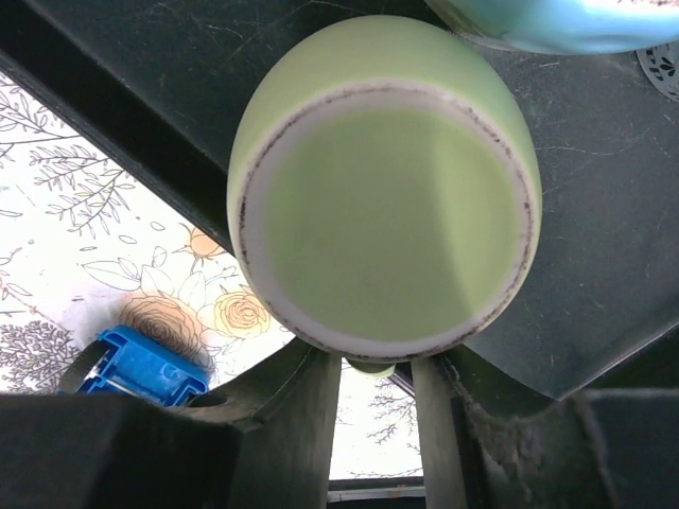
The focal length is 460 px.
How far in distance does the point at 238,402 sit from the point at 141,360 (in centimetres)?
15.7

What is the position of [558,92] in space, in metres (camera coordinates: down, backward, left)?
(-0.061, -0.166, -0.082)

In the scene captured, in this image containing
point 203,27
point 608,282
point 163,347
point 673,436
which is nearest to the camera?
point 673,436

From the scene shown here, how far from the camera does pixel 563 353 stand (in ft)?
0.703

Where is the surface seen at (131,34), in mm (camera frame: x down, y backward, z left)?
(-78, -169, 74)

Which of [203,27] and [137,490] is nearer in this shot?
[137,490]

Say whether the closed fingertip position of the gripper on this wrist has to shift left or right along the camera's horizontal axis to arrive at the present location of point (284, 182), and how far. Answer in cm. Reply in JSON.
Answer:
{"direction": "left", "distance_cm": 2.1}

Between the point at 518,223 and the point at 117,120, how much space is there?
0.147 m

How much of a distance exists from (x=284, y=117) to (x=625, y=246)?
17.7 cm

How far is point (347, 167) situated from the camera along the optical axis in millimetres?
76

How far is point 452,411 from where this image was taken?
0.067 m

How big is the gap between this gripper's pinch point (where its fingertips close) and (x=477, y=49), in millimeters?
103

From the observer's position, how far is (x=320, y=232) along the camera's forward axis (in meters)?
0.080

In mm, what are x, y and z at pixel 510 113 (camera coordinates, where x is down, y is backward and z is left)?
(-25, -78, -30)

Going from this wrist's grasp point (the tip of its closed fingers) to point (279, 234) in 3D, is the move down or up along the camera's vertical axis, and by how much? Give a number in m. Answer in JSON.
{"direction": "up", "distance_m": 0.023}

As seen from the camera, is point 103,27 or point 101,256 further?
point 101,256

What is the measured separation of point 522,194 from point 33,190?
200 millimetres

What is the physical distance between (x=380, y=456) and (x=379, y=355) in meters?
0.188

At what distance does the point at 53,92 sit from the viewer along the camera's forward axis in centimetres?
15.8

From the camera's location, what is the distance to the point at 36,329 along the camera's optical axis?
0.753 feet

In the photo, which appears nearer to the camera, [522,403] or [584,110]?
[522,403]

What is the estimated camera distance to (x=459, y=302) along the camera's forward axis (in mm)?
83

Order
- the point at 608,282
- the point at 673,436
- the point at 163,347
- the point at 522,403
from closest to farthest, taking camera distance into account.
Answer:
the point at 673,436 → the point at 522,403 → the point at 608,282 → the point at 163,347

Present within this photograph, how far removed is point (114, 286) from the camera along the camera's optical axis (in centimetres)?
21.6

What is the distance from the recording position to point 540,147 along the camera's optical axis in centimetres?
17.5

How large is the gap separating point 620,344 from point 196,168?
0.206m

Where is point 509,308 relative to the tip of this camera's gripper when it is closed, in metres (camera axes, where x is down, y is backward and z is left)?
(0.005, -0.057, -0.067)
